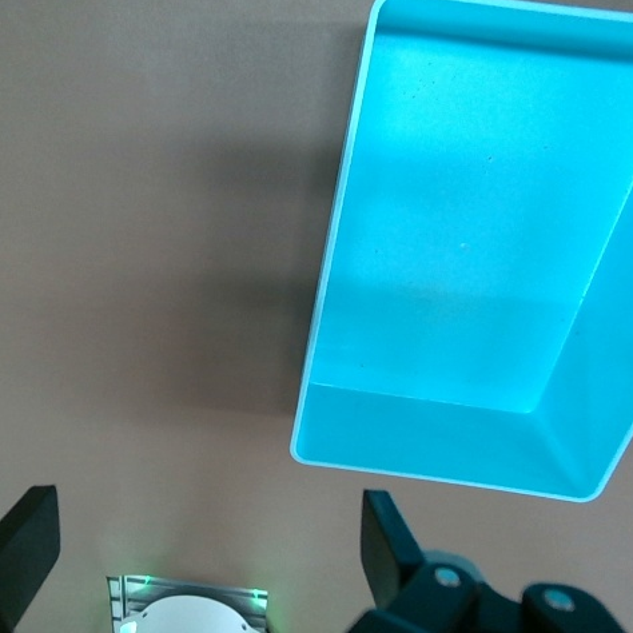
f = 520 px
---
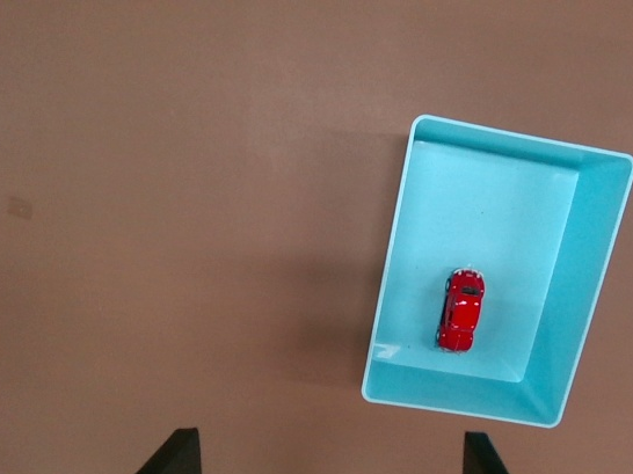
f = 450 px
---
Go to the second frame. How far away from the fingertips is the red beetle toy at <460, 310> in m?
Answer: The gap is 0.42 metres.
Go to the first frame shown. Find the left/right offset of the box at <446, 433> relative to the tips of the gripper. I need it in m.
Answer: 0.18 metres right, approximately.
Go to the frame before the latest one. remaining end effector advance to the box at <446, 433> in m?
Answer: The box at <446, 433>: 0.27 metres.
